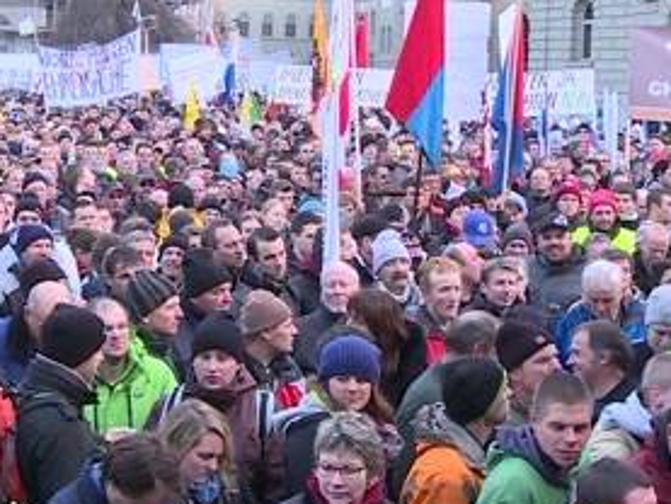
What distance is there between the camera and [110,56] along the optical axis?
71.9 feet

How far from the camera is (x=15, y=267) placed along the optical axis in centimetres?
875

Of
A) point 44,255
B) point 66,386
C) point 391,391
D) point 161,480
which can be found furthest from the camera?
point 44,255

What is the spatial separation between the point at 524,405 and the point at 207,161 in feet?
42.2

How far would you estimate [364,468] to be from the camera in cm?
440

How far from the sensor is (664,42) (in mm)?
14713

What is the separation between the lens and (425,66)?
36.8 feet

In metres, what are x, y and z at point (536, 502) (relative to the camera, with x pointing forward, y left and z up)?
(4.50, -0.53, -0.66)

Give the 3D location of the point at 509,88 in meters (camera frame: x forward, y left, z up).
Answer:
(13.26, -1.35, 1.28)

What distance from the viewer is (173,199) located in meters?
12.9

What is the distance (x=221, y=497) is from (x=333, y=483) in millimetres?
688

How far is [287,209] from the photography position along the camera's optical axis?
11.8m

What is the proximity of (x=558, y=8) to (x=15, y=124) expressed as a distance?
83.3 ft

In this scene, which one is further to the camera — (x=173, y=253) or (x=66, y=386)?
(x=173, y=253)

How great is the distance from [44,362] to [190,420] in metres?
0.70

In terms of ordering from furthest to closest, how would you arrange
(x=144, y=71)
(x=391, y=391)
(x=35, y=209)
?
(x=144, y=71) > (x=35, y=209) > (x=391, y=391)

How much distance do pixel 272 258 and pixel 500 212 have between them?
11.9 ft

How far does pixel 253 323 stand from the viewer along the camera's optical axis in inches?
252

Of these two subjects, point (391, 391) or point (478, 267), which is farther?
point (478, 267)

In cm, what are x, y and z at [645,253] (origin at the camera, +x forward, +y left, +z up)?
(1015, -183, -1)

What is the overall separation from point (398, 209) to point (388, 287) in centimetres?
306

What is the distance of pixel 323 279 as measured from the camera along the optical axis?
808 cm

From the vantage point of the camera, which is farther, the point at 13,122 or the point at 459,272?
the point at 13,122
